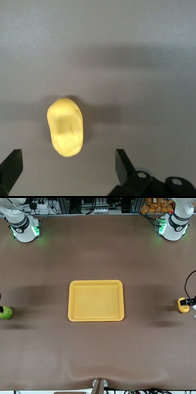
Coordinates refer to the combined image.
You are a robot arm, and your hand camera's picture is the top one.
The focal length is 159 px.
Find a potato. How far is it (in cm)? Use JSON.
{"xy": [65, 127], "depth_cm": 22.4}
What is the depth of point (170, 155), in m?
0.287
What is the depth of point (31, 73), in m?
0.251
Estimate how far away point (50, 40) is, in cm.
23.4
